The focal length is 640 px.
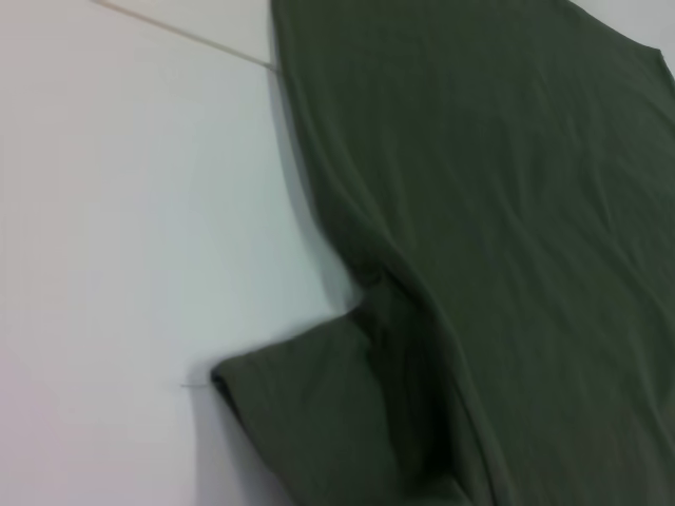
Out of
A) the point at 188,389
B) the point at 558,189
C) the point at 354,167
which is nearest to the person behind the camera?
the point at 188,389

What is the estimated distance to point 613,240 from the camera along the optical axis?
16.88 inches

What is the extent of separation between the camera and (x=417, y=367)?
26.9 cm

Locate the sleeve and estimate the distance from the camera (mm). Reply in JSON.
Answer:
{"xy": [305, 415], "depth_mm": 233}

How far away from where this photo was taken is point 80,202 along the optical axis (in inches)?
8.96

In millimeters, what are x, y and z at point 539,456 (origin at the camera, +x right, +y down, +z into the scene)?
(89, 86, 276)

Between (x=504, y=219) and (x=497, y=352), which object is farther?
(x=504, y=219)

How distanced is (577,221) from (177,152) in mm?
270

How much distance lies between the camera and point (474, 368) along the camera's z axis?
0.936 ft

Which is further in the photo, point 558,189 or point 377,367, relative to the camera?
point 558,189

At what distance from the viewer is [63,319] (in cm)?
20.2

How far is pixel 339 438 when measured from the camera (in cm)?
23.5

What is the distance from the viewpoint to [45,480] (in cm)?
17.6

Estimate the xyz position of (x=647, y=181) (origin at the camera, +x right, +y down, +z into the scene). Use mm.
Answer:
(251, -59, 515)

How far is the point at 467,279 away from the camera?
32.0 cm

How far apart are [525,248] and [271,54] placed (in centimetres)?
17.6

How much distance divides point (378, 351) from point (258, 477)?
80mm
